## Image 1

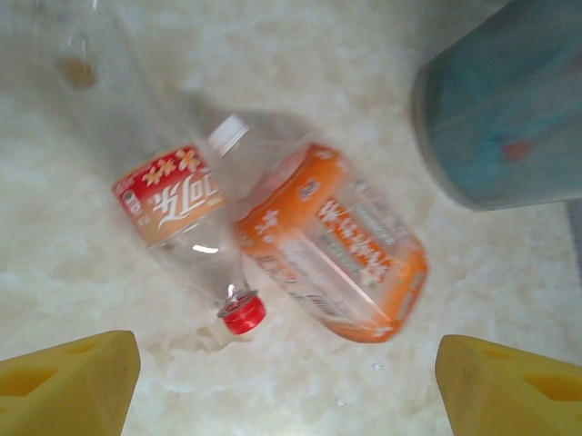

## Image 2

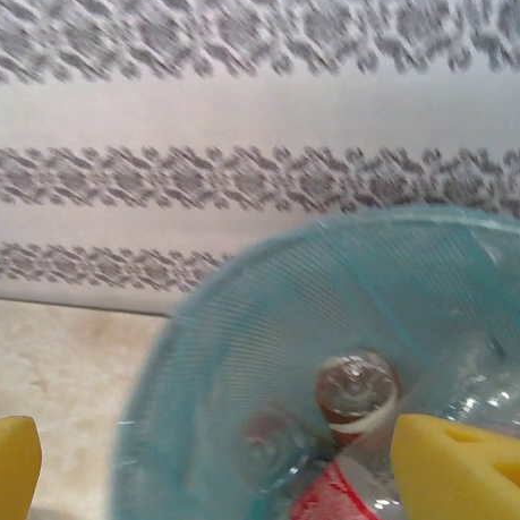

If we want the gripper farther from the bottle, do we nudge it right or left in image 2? left
